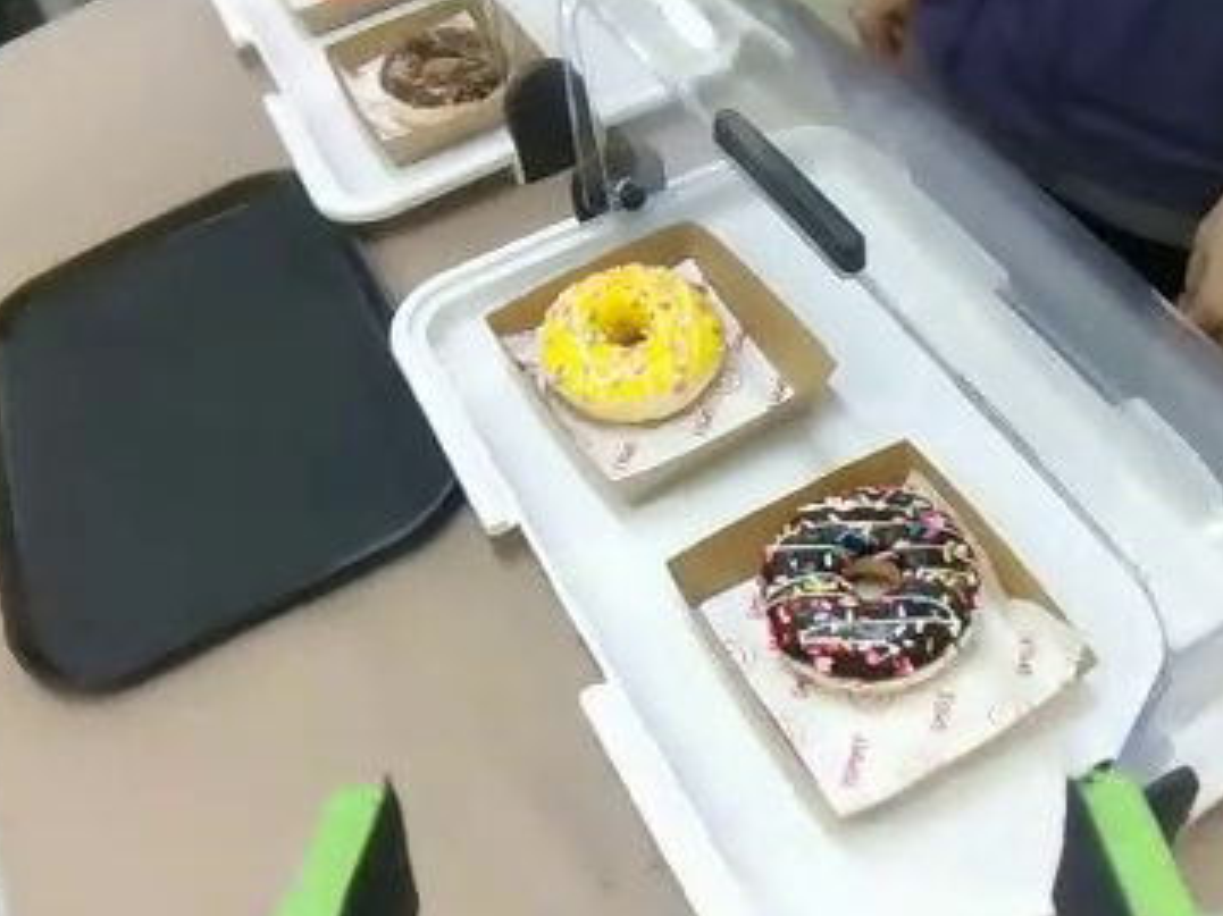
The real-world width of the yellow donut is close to 9 cm.
